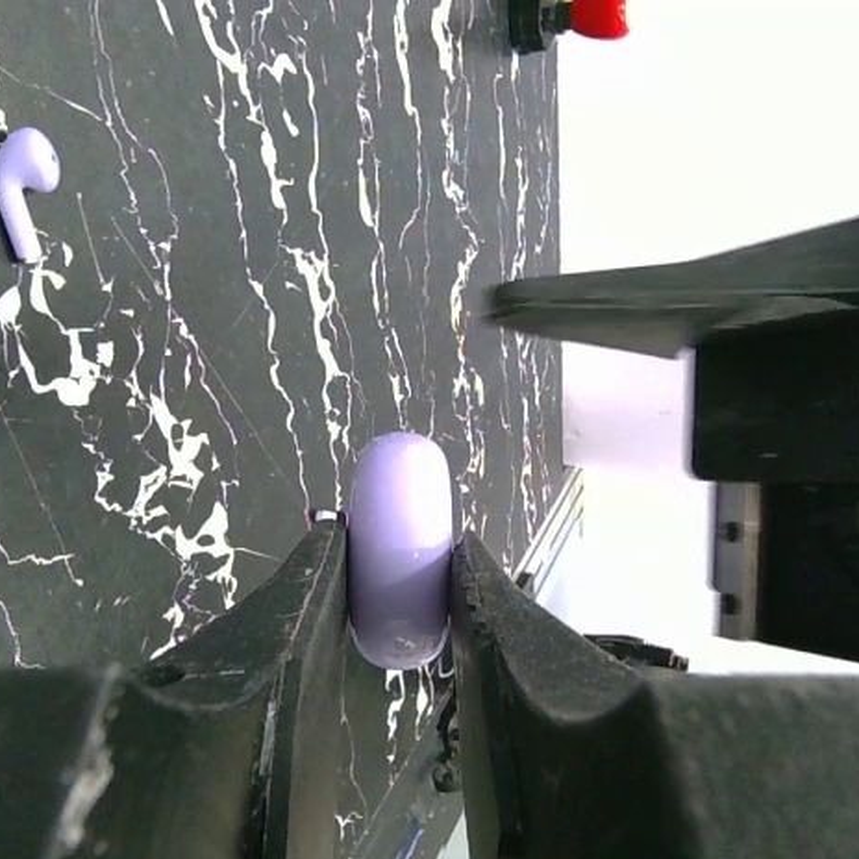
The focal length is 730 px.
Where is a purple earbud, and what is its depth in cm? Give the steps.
Position in the image: (24, 165)
Edge pixels: (27, 128), (27, 261)
Size in the image = 261 - 128 = 133 px
Physical size: about 3.3 cm
Depth = focal length * physical size / size in the image = 730 * 3.3 / 133 = 18.1 cm
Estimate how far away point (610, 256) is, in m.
0.685
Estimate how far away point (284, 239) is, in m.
0.293
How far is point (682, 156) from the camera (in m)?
0.624
